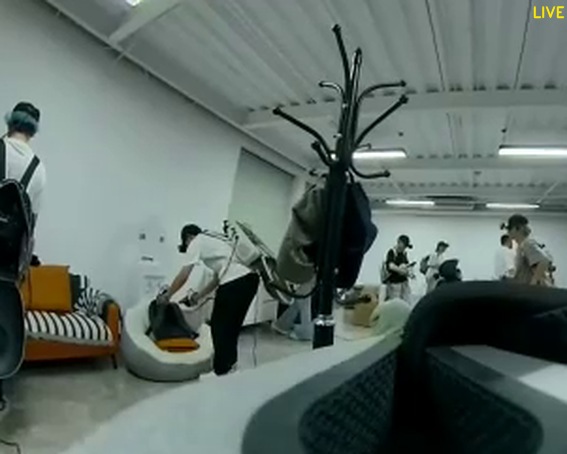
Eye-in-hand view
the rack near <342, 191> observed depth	0.71 m
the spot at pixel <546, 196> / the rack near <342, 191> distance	4.50 m
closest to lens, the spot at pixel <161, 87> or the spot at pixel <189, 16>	the spot at pixel <189, 16>
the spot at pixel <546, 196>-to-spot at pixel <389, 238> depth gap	1.88 m
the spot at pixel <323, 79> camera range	2.82 m
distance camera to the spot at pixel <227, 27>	2.33 m
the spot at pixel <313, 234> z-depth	0.76 m
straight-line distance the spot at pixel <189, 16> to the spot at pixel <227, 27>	0.35 m
